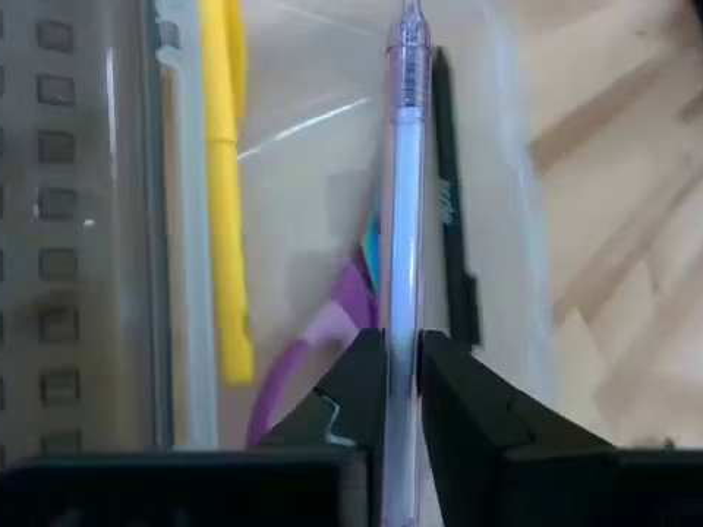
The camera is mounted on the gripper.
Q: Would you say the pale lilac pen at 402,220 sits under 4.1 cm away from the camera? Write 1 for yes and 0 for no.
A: 0
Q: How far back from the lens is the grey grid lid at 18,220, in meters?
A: 0.129 m
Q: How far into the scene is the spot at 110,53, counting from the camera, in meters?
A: 0.145 m
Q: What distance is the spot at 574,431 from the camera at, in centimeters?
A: 6.2 cm
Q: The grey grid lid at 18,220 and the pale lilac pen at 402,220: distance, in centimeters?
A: 10.6 cm
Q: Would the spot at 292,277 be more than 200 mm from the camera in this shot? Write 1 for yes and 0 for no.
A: 0
